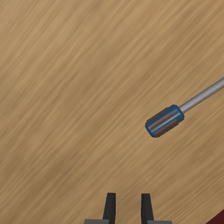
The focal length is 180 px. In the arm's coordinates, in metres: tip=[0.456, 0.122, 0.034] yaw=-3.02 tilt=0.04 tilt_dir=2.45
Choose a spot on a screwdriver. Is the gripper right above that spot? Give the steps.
Screwdriver: pixel (177, 113)
Where the gripper would land: (127, 154)
Error right in the picture: about 0.054 m
Error up in the picture: about 0.060 m
Picture right, in the arm's axes = (cos(yaw), sin(yaw)) = (cos(-3.02), sin(-3.02)) = (-0.993, -0.121)
Picture up, in the arm's axes = (-sin(yaw), cos(yaw)) = (0.121, -0.993)
Move = error right * picture right + error up * picture up = 0.054 * (-0.993, -0.121) + 0.060 * (0.121, -0.993) = (-0.046, -0.066) m
New position = tip + move = (0.456, 0.122) + (-0.046, -0.066) = (0.410, 0.056) m
Length of the move = sqrt((-0.046)^2 + (-0.066)^2) = 0.080 m
Lined up (within 0.02 m)? 0.080 >= 0.02, so no
